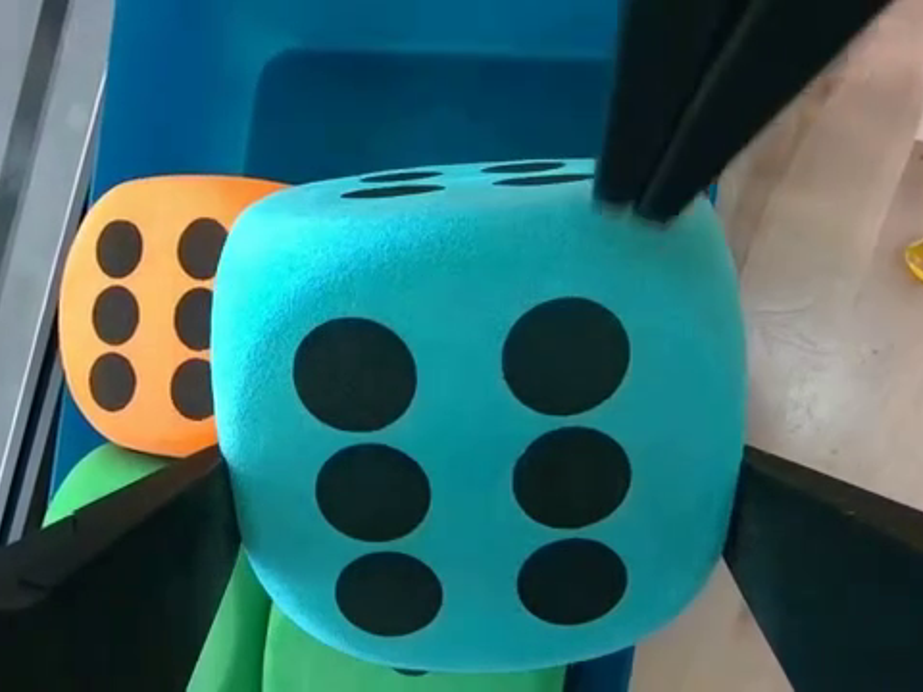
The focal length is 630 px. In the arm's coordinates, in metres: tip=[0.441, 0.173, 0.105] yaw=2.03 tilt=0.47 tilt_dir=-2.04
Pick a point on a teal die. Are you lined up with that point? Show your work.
Teal die: pixel (475, 402)
Where the gripper would land: (480, 460)
Offset right in the picture: about 0.005 m
Offset up in the picture: about 0.012 m
Picture right, in the arm's axes = (cos(yaw), sin(yaw)) = (cos(2.03), sin(2.03)) = (-0.443, 0.896)
Picture up, in the arm's axes = (-sin(yaw), cos(yaw)) = (-0.896, -0.443)
Move = offset right * picture right + offset up * picture up = 0.005 * (-0.443, 0.896) + 0.012 * (-0.896, -0.443) = (-0.013, -0.001) m
New position = tip + move = (0.441, 0.173) + (-0.013, -0.001) = (0.428, 0.172) m
Length of the move = sqrt((-0.013)^2 + (-0.001)^2) = 0.013 m
Lined up (within 0.02 m)? 0.013 < 0.02, so yes
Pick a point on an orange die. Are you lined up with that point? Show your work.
Orange die: pixel (147, 306)
Where the gripper would land: (480, 460)
Offset right in the picture: about -0.102 m
Offset up in the picture: about 0.034 m
Picture right, in the arm's axes = (cos(yaw), sin(yaw)) = (cos(2.03), sin(2.03)) = (-0.443, 0.896)
Picture up, in the arm's axes = (-sin(yaw), cos(yaw)) = (-0.896, -0.443)
Move = offset right * picture right + offset up * picture up = -0.102 * (-0.443, 0.896) + 0.034 * (-0.896, -0.443) = (0.015, -0.106) m
New position = tip + move = (0.441, 0.173) + (0.015, -0.106) = (0.456, 0.067) m
Length of the move = sqrt(0.015^2 + (-0.106)^2) = 0.107 m
Lined up (within 0.02 m)? 0.107 >= 0.02, so no
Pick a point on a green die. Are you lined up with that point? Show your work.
Green die: pixel (233, 625)
Where the gripper would land: (480, 460)
Offset right in the picture: about -0.075 m
Offset up in the picture: about -0.052 m
Picture right, in the arm's axes = (cos(yaw), sin(yaw)) = (cos(2.03), sin(2.03)) = (-0.443, 0.896)
Picture up, in the arm's axes = (-sin(yaw), cos(yaw)) = (-0.896, -0.443)
Move = offset right * picture right + offset up * picture up = -0.075 * (-0.443, 0.896) + (-0.052) * (-0.896, -0.443) = (0.080, -0.044) m
New position = tip + move = (0.441, 0.173) + (0.080, -0.044) = (0.521, 0.129) m
Length of the move = sqrt(0.080^2 + (-0.044)^2) = 0.091 m
Lined up (within 0.02 m)? 0.091 >= 0.02, so no
